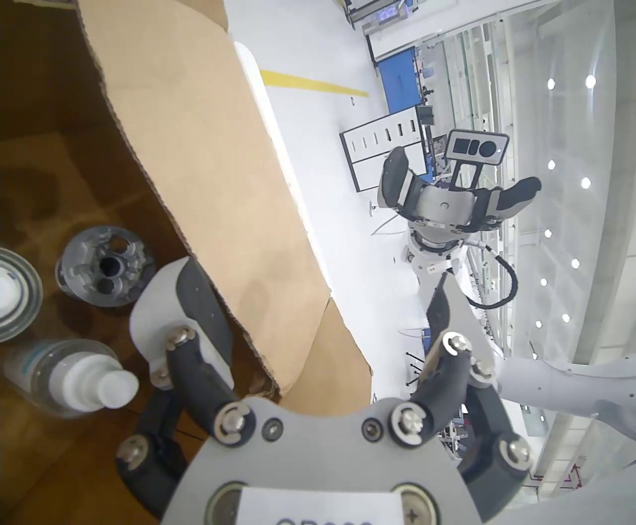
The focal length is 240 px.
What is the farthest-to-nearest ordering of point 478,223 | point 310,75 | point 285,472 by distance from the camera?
point 310,75
point 478,223
point 285,472

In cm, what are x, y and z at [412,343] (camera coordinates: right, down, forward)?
(180.8, 162.6, 475.9)

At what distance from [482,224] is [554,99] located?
6686mm

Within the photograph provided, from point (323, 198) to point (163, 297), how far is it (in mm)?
2318

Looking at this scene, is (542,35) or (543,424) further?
(543,424)

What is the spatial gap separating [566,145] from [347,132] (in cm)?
488.5

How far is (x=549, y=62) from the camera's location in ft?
12.876

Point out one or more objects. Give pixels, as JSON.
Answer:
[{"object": "can", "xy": [11, 297]}, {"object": "white cap", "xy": [68, 383]}]

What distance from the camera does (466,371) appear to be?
0.074m

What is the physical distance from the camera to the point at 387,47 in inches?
171.60

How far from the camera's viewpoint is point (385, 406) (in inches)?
2.44

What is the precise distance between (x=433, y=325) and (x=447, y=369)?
30 mm

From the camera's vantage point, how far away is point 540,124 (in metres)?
4.508

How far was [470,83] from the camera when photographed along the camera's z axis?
15.286ft

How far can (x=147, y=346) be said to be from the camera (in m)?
0.079

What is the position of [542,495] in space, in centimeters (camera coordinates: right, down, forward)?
(534.7, 570.3, 491.5)

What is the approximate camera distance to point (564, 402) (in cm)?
41.7

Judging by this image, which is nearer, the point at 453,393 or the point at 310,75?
the point at 453,393
